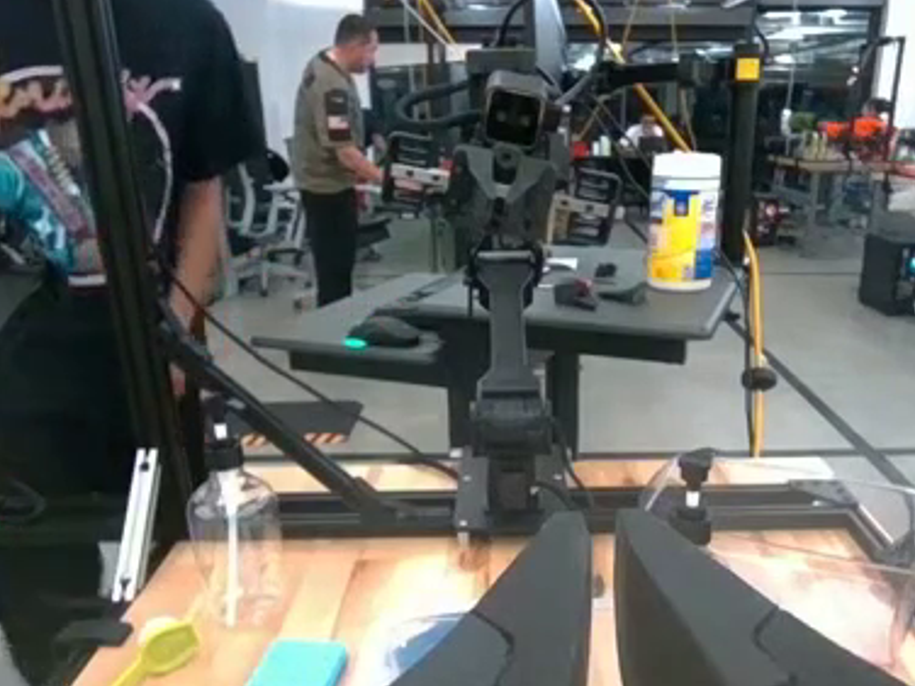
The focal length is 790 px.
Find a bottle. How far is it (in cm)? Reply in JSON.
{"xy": [234, 516], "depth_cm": 67.5}
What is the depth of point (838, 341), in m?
4.431
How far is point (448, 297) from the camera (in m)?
1.361
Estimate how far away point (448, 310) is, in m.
1.275
